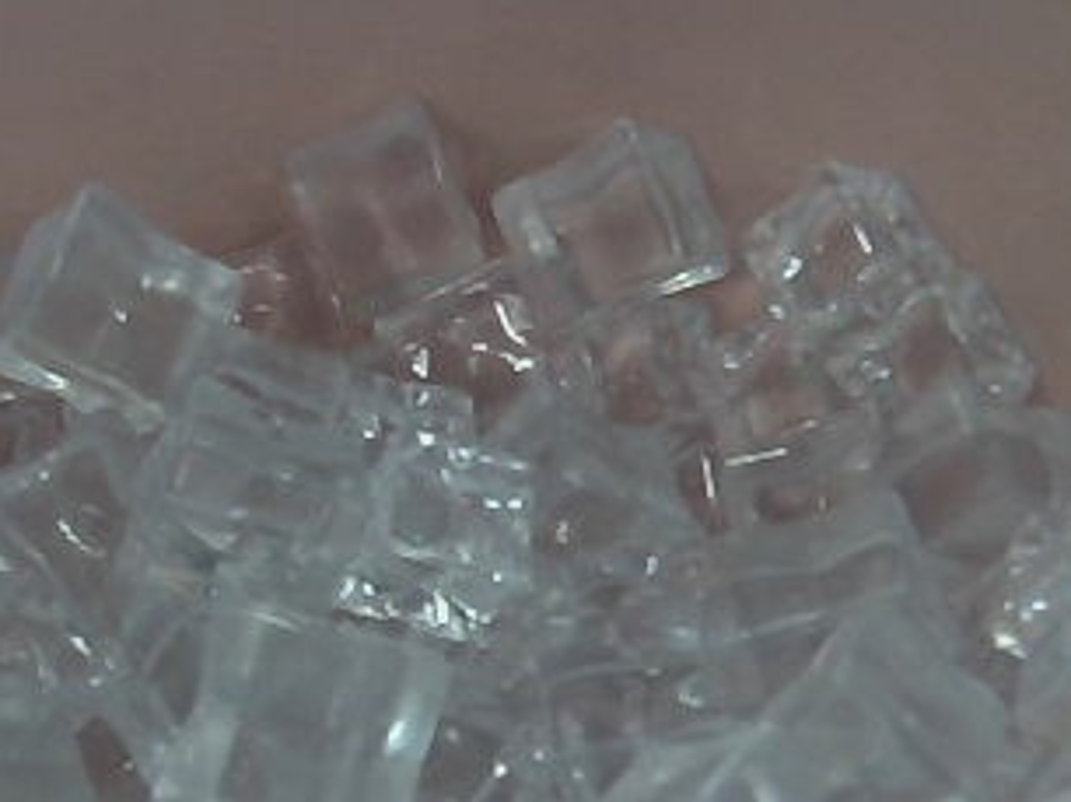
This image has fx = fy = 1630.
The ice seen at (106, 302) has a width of 24 millimeters.
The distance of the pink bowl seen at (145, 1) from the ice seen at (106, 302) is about 44 millimeters.
